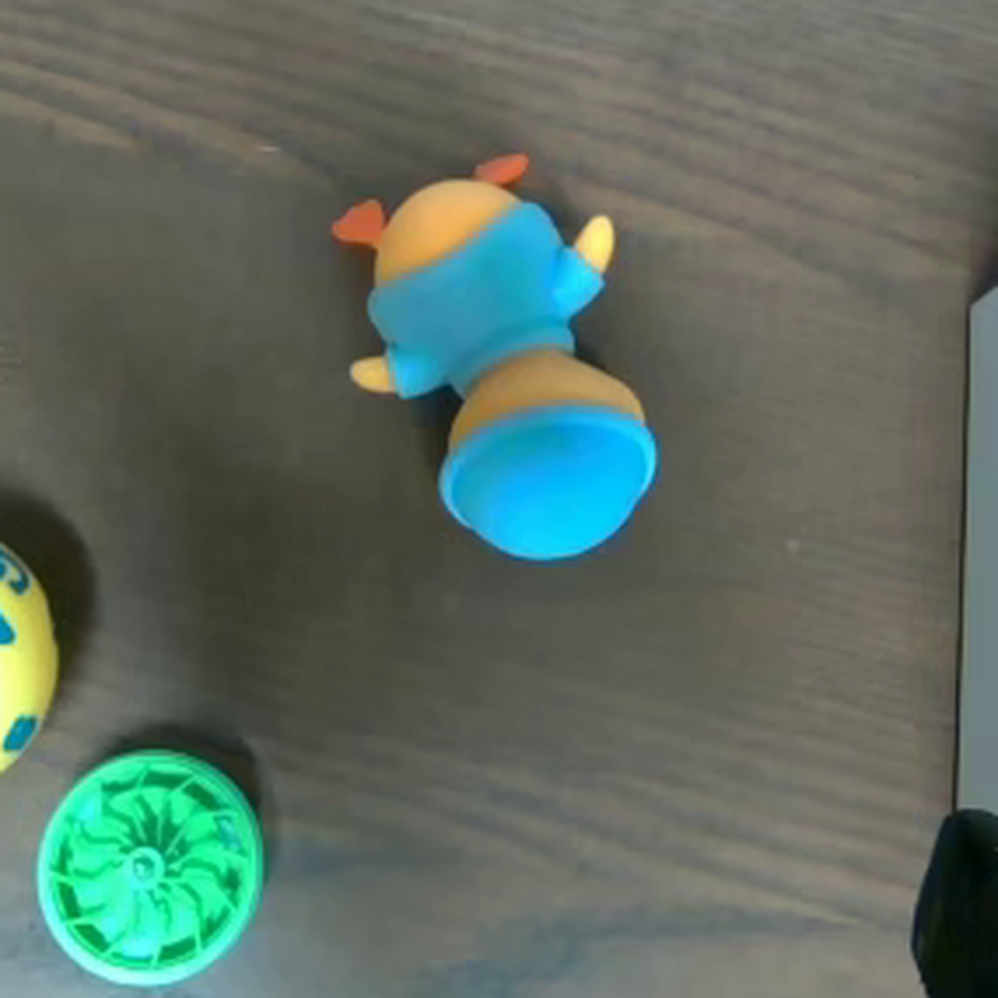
Query: Which way should the green disc slide to reach the farther side edge of the photo, left or right?
Result: right
Query: With the gripper at the image centre, which of its sides is more likely to bump the green disc, left or right?
Result: left
